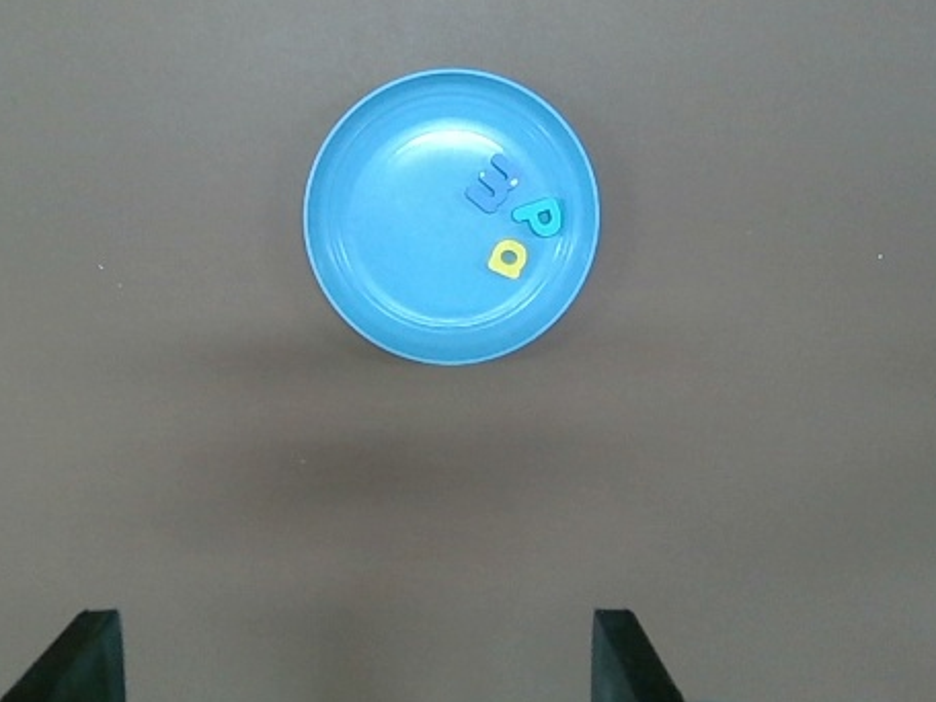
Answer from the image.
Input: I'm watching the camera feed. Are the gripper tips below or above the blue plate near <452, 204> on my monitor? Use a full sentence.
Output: In the picture, the gripper tips are below the blue plate near <452, 204>.
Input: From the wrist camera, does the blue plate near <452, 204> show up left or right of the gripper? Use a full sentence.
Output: Relative to the end effector, the blue plate near <452, 204> falls on the right.
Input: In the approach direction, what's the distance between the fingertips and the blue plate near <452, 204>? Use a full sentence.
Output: The blue plate near <452, 204> lies ahead of the gripper tips, along the gripper axis, by 39 centimeters.
